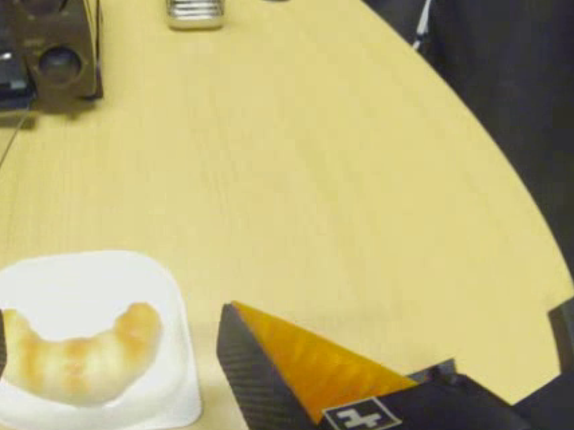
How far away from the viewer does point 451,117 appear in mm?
424

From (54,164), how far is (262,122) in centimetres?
18.8

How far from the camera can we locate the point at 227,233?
12.10 inches

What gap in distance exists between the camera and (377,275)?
12.13 inches

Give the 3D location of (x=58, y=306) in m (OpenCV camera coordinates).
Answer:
(-0.139, 0.072, 0.243)

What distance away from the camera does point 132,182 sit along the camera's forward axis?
1.041 feet

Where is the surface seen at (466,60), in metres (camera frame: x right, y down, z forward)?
(0.465, -0.365, 0.908)

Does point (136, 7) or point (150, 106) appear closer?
point (150, 106)

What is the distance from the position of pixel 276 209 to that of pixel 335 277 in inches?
2.94

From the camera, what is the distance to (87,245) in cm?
27.8

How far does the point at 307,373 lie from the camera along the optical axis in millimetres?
113

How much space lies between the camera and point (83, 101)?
360 millimetres

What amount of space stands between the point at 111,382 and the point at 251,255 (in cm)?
13.6

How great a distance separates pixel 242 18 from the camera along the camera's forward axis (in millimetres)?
494

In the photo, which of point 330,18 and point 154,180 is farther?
point 330,18

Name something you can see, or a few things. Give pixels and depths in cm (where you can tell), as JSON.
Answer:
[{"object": "white plate", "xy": [169, 407], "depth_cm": 22.7}, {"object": "croissant", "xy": [85, 359]}, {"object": "wooden table", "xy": [317, 166], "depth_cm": 36.0}]

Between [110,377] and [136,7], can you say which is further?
[136,7]

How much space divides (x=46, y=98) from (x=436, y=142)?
372 mm
